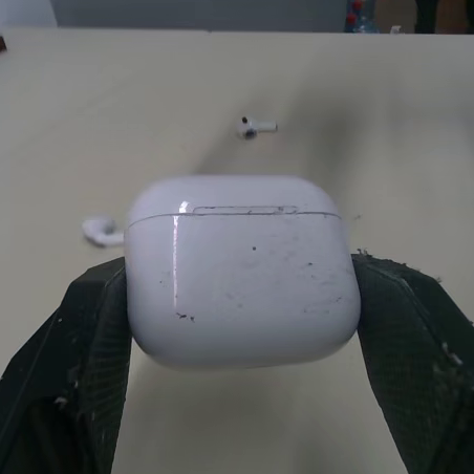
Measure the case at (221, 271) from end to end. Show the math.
Physical size ≈ 4.7 cm
Edges: (127, 276), (352, 265)
Size in pixels = √((352 - 127)² + (276 - 265)²) = 225 px
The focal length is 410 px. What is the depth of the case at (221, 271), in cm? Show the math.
Distance = focal length × physical size / size in pixels = 410 × 4.7 / 225 = 8.6 cm
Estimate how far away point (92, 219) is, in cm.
19.5
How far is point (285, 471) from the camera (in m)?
0.092
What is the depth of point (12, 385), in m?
0.061
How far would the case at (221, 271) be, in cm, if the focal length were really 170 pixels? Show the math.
Distance = focal length × physical size / size in pixels = 170 × 4.7 / 225 = 3.6 cm
